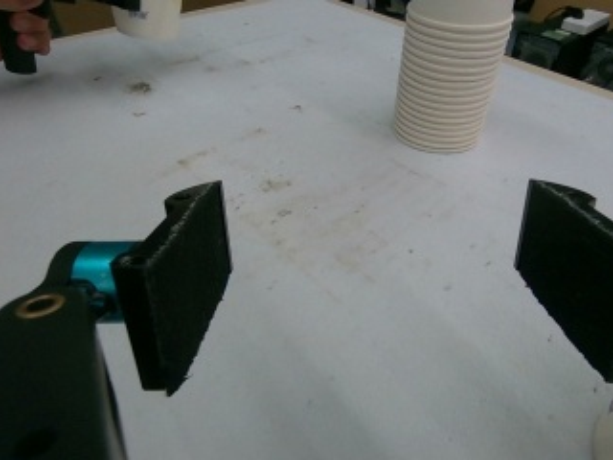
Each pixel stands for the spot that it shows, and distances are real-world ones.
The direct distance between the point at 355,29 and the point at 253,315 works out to 17in.
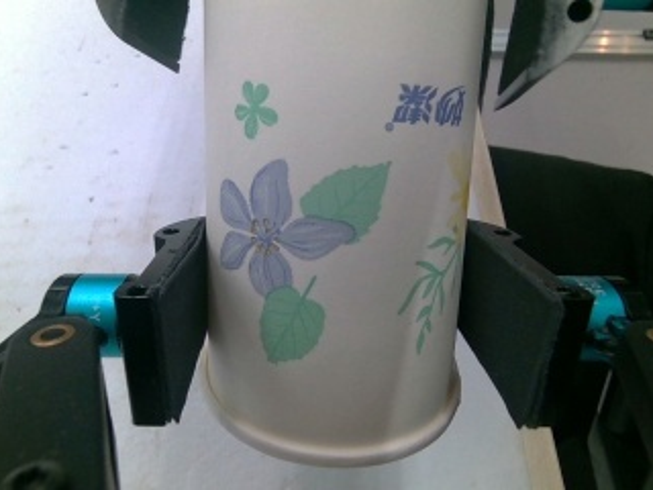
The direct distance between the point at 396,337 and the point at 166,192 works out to 7in.
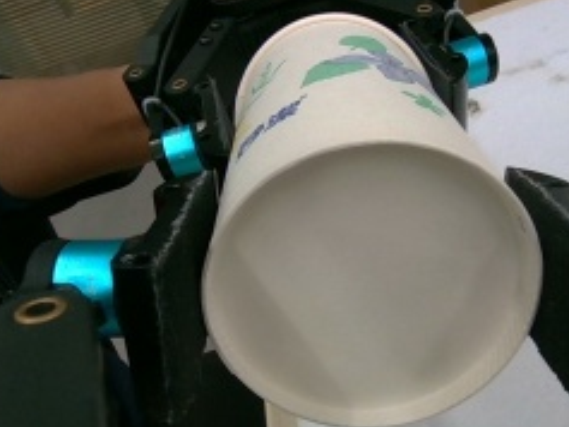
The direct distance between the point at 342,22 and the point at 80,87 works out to 10in.
